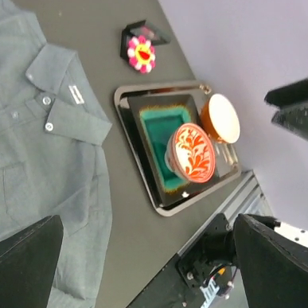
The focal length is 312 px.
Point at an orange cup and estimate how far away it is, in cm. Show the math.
Position in the image: (221, 118)
Endpoints: (211, 96), (229, 143)
Apparent size = √((229 − 211)² + (143 − 96)²) = 50 px
Actual size ≈ 11.3 cm
Distance = focal length × actual size / apparent size = 312 × 11.3 / 50 = 70.5 cm
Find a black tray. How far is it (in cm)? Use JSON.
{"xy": [124, 126], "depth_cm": 56.4}
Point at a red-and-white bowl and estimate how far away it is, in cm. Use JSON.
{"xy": [192, 149], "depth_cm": 63.2}
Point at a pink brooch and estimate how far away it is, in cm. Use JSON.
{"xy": [141, 52], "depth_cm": 61.7}
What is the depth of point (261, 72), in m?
0.719
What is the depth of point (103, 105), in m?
0.551
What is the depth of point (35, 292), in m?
0.115
